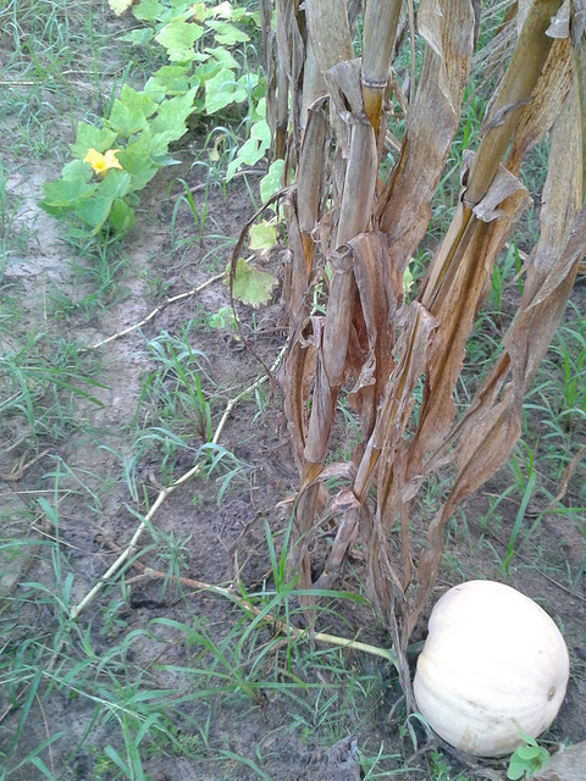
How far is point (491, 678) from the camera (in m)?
1.274
